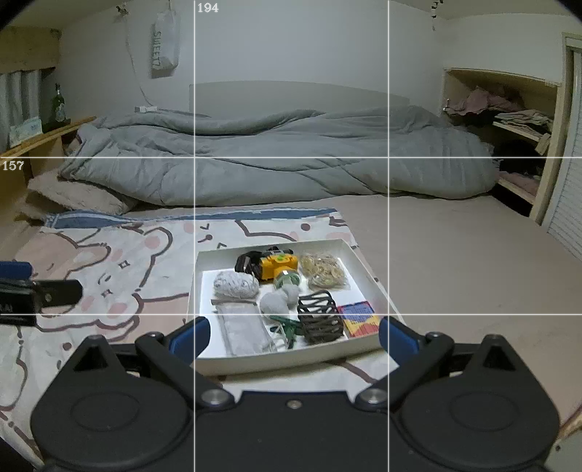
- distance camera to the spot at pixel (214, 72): 41.9 inches.
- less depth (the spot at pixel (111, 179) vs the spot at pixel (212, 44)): The spot at pixel (111, 179).
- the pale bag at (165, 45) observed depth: 33.9 inches.
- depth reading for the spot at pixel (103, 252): 22.5 inches.
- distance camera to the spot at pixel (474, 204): 36.7 inches.
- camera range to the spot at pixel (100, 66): 34.4 inches.
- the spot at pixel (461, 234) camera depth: 28.8 inches.
